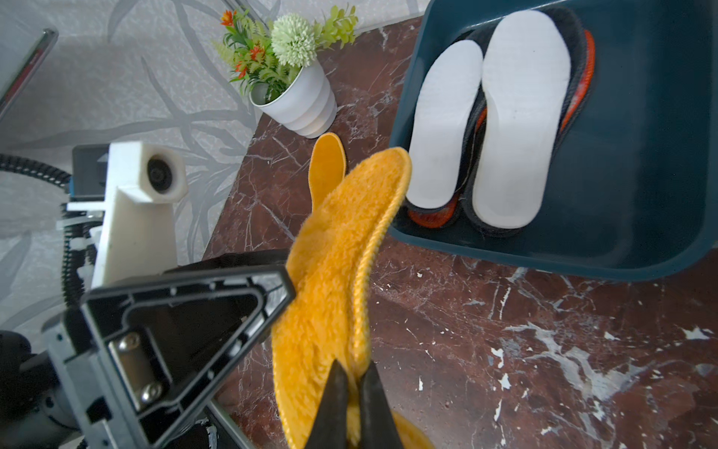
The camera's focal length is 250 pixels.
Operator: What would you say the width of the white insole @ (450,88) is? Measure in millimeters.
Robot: It's about 64mm across.
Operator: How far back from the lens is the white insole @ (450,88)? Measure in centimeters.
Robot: Close to 31.7cm.
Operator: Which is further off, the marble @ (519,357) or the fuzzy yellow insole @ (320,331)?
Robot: The marble is the farther one.
